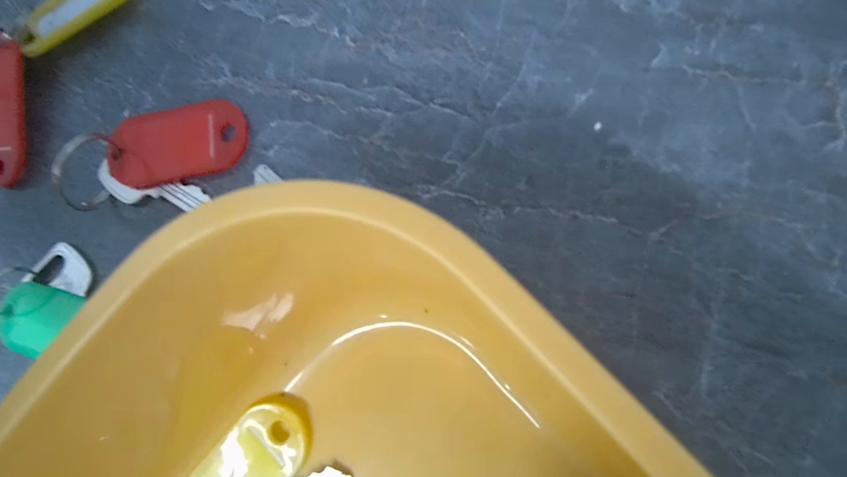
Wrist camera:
### Which way should I slide the crop box to centre the red-tagged key seen at <172, 146>, right or left?
(A) left
(B) right
A

### If a printed copy of the photo were rotated by 180 degrees twice, where would the red-tagged key seen at <172, 146> be, right or left?
(A) right
(B) left
B

